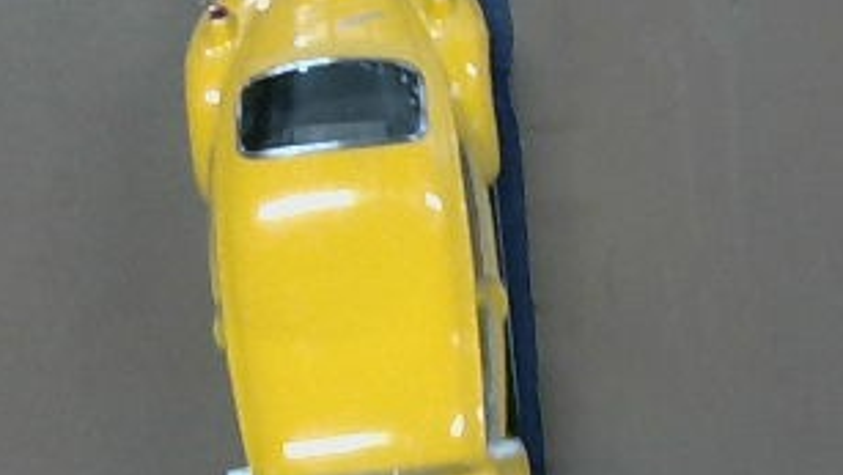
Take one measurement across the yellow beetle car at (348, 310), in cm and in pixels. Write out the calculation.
Real size ≈ 4.2 cm
Edge pixels: (216, 324), (503, 295)
Size in the image = sqrt((503 - 216)^2 + (324 - 295)^2) = 288 px
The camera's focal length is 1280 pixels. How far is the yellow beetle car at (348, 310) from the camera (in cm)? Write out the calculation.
Depth = focal length * real size / size in the image = 1280 * 4.2 / 288 = 18.7 cm
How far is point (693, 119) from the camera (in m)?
0.22
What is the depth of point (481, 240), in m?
0.19
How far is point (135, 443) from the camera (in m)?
0.22
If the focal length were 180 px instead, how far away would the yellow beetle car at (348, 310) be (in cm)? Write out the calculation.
Depth = focal length * real size / size in the image = 180 * 4.2 / 288 = 2.6 cm
